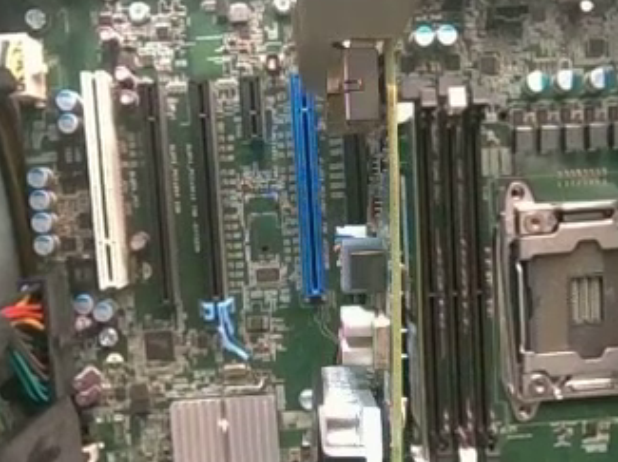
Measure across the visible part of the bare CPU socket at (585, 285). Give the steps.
True size ≈ 8.3 cm
Endpoints: (581, 202), (592, 396)
Size in the image = √((592 - 581)² + (396 - 202)²) = 194 px
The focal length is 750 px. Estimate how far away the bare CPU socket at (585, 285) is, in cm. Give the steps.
Distance from the camera = focal length × true size / size in the image = 750 × 8.3 / 194 = 32.1 cm
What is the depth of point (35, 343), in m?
0.290
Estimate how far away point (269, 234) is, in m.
0.314
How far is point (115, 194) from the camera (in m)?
0.302
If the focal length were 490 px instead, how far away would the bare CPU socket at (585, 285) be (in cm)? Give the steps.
Distance from the camera = focal length × true size / size in the image = 490 × 8.3 / 194 = 21.0 cm
